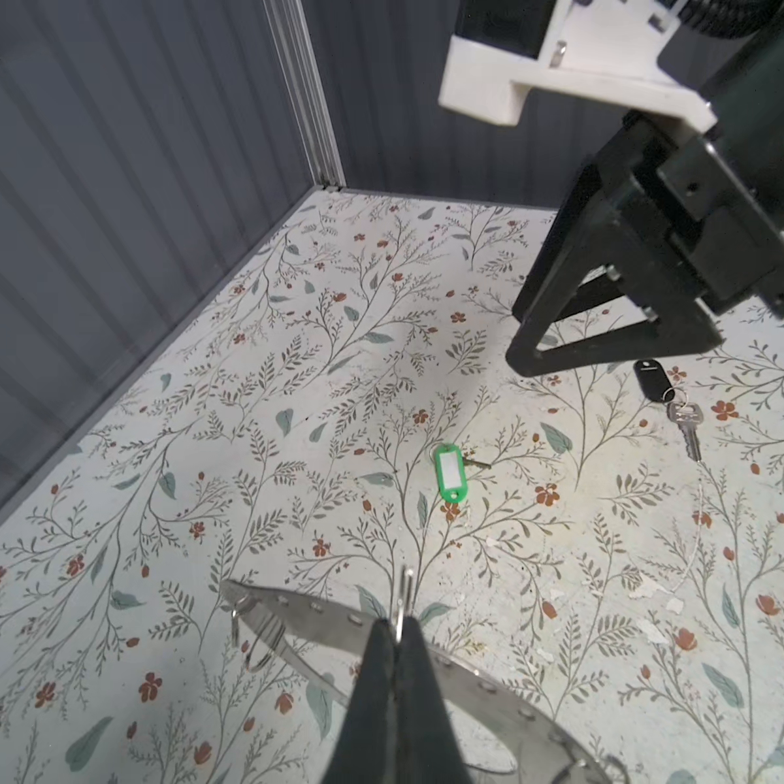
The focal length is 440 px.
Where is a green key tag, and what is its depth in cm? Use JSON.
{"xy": [447, 455], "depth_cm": 37.2}
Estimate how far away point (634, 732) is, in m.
0.250
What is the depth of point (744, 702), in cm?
25.0
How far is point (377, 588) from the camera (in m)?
0.323
